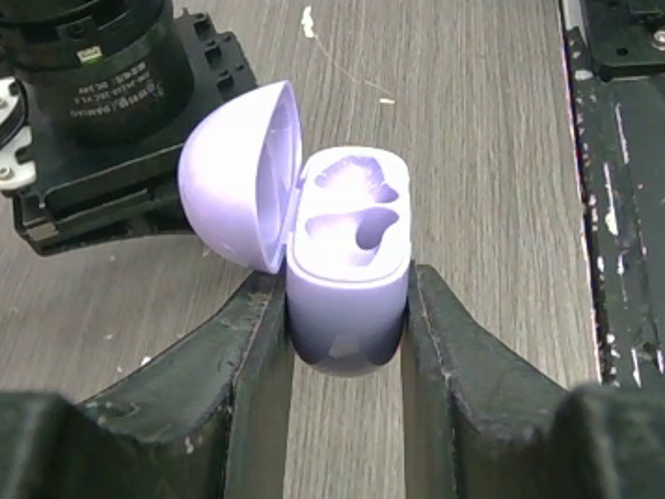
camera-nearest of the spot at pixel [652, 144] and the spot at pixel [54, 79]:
The spot at pixel [54, 79].
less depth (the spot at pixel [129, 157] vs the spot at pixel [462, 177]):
The spot at pixel [129, 157].
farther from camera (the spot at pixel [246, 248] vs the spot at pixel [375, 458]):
The spot at pixel [375, 458].
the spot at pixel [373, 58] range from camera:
41 cm.
